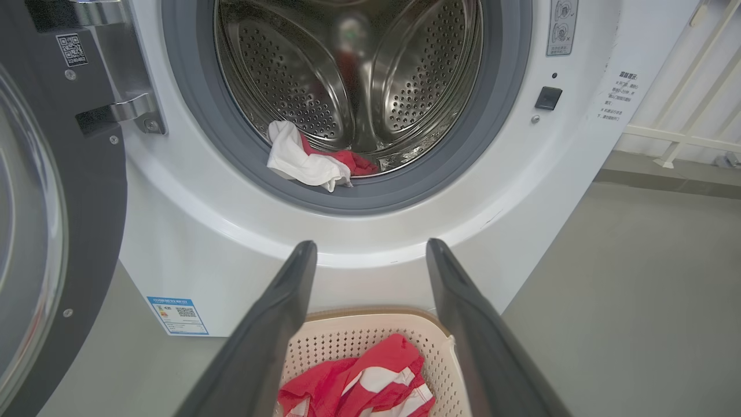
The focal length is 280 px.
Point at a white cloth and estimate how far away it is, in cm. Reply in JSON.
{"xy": [317, 169], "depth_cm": 36.1}
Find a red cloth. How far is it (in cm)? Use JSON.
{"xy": [374, 381], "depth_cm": 39.7}
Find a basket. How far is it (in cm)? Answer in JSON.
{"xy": [336, 336], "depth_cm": 45.5}
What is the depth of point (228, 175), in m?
0.320
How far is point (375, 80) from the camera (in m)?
0.354
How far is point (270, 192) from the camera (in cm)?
33.8
